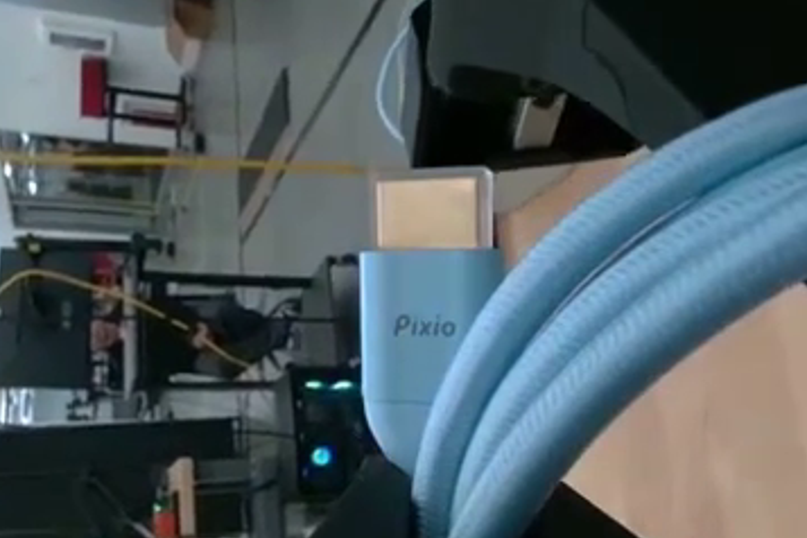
Tip to tip, the gold plug measures about 1.6cm.
The 3D distance between the coil seen at (x=491, y=502) and the connector seen at (x=426, y=346) comes to 2.7cm.
Depth-wise, of the connector and the coil, the nearer is the coil.
